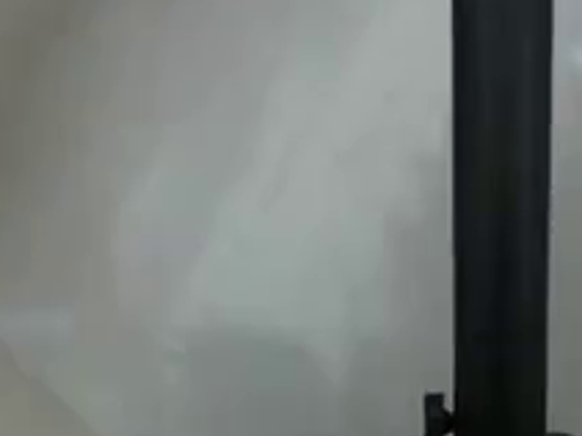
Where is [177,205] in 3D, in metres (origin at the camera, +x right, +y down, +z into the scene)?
(-0.020, -0.002, 0.168)

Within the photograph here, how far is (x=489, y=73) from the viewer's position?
9.1 cm

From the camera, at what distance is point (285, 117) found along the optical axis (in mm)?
169

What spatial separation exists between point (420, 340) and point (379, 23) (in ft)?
0.201

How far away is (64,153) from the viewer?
17.6cm

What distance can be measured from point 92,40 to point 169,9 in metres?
0.016

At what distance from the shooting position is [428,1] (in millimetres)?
173

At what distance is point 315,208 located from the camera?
163 mm

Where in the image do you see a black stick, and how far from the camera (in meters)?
(500, 230), 0.092 meters

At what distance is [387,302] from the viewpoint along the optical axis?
0.155 meters

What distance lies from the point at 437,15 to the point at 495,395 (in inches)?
3.82

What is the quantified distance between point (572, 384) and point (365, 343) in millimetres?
36

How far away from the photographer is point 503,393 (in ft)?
0.305

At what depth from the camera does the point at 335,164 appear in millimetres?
165

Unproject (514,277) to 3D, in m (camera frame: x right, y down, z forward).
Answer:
(0.024, 0.006, 0.092)
